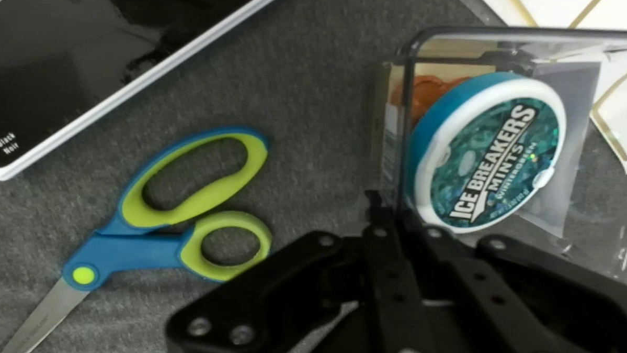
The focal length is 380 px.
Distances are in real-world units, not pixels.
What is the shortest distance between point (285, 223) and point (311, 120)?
6.1 cm

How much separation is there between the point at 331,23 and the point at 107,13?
0.331ft

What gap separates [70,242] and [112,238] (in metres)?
0.03

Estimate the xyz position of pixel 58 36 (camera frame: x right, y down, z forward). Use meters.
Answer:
(-0.107, -0.059, 0.162)

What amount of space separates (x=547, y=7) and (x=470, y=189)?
124mm

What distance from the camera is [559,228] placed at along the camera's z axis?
25.7cm

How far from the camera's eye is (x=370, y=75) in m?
0.21

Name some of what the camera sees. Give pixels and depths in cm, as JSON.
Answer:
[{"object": "glossy black slab", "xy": [83, 53], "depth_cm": 16.5}]

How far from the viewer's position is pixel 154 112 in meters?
0.19

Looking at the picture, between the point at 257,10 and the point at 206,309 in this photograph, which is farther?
the point at 257,10

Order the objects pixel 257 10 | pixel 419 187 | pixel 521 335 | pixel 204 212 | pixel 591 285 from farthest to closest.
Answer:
pixel 204 212, pixel 257 10, pixel 419 187, pixel 591 285, pixel 521 335

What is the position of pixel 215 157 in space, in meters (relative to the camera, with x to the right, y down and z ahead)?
(-0.051, -0.010, 0.201)

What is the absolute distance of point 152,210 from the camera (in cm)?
19.7

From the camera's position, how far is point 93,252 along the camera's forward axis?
0.645 ft

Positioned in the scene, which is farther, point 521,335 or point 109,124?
point 109,124

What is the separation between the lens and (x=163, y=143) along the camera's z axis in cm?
19.6

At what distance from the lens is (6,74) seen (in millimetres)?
162

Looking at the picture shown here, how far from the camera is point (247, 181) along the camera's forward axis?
19.9 centimetres
